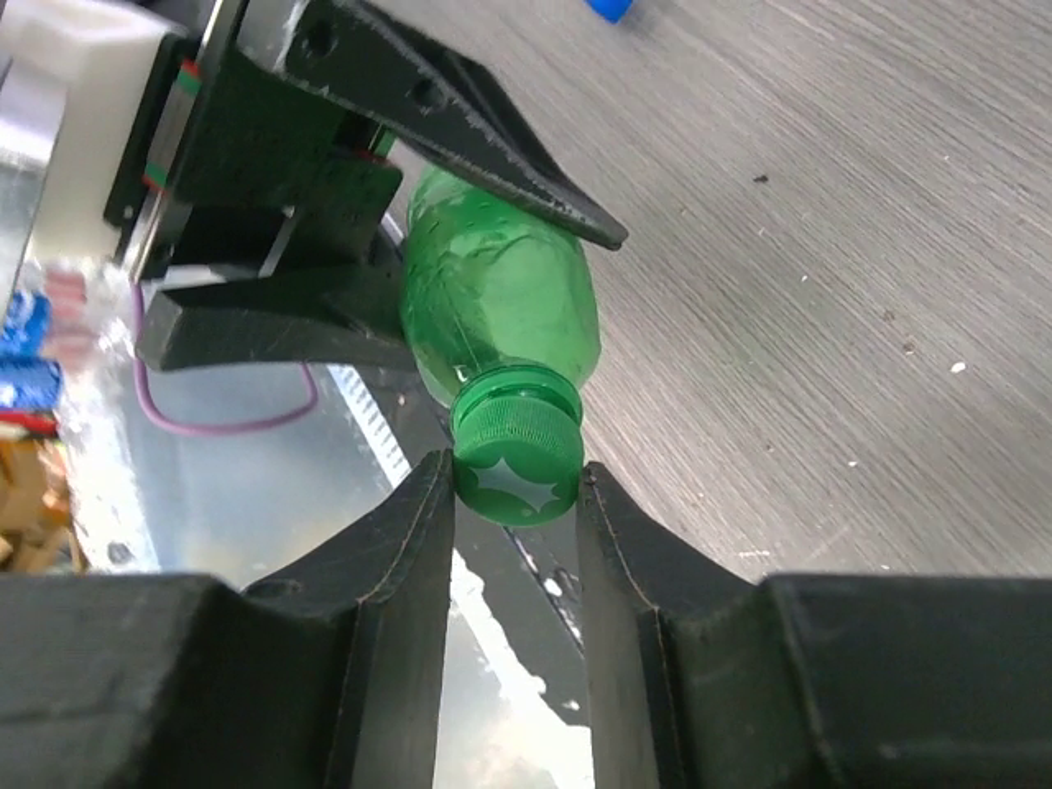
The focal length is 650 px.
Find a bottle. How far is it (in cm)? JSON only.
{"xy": [498, 299], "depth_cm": 16.9}
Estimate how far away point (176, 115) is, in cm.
14.2
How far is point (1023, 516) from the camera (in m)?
0.267
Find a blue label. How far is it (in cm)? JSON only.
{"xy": [30, 382], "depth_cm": 65.8}
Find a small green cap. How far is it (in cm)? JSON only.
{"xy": [516, 415], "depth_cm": 13.8}
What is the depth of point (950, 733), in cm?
2.9
